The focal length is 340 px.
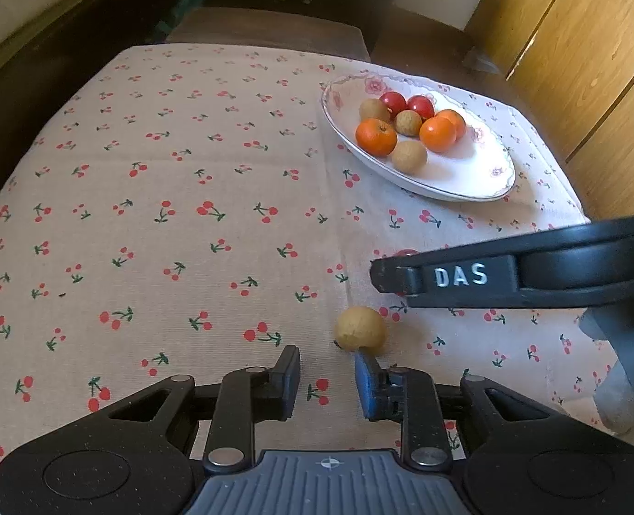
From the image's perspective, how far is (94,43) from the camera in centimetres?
31.0

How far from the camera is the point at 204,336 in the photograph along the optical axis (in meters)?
0.17

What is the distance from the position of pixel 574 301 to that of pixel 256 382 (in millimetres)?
94

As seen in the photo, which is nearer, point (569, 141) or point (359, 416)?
point (359, 416)

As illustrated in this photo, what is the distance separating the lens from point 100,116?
0.805 feet

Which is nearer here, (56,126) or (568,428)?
(568,428)

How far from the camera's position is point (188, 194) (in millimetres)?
218

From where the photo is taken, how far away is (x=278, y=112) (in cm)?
29.9

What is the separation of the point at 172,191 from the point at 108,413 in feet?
0.58

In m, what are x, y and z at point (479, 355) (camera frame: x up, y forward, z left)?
(-0.063, 0.199, -0.105)

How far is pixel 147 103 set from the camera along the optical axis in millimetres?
269

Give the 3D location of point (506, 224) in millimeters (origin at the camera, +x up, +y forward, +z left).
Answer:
(32, 279, -172)

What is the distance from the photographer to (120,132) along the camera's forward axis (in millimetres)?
238

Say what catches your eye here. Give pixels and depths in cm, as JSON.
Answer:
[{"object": "brown fruit", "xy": [360, 328], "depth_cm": 17.1}]

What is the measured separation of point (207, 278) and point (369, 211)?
0.408 ft

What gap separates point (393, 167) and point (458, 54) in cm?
136.2

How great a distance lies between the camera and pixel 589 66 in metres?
0.59

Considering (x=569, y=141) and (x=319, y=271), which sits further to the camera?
(x=569, y=141)
